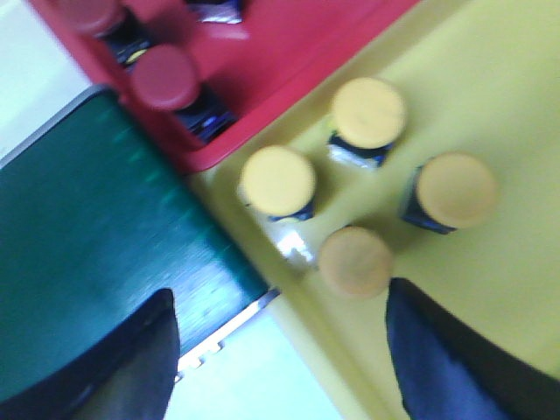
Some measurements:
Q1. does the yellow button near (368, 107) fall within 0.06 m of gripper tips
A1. No

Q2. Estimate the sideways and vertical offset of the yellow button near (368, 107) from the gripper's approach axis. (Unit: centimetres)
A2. 4.4 cm right and 3.7 cm up

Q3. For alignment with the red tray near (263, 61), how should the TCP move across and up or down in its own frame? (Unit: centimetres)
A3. 1.4 cm left and 5.5 cm up

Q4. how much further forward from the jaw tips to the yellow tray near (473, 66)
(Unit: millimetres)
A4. 210 mm

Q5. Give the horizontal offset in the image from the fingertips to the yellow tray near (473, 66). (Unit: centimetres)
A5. 12.8 cm right

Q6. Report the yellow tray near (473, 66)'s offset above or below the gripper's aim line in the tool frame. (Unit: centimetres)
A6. 5.2 cm up

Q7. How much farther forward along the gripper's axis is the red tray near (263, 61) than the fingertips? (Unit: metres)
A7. 0.229 m

